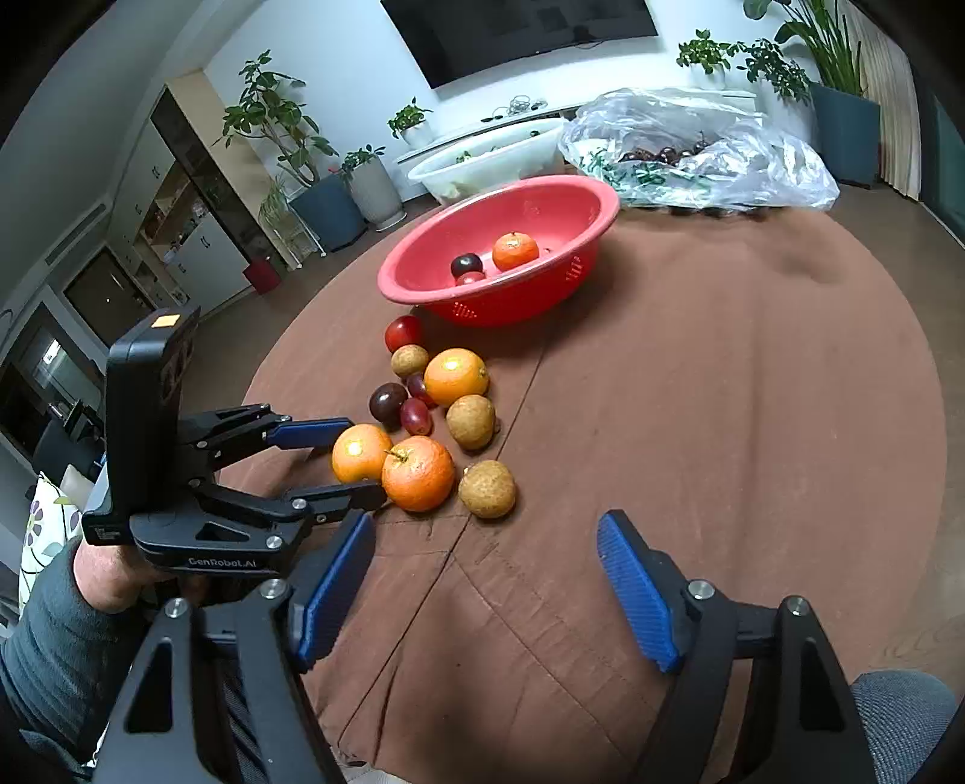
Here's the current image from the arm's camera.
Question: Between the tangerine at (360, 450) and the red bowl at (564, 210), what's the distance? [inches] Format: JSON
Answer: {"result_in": 10.2}

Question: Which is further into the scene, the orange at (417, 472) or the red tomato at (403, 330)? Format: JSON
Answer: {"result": "red tomato"}

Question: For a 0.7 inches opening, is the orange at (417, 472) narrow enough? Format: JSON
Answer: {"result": false}

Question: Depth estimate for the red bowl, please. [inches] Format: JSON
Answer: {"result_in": 11.1}

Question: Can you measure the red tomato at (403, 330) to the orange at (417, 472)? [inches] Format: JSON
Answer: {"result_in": 5.1}

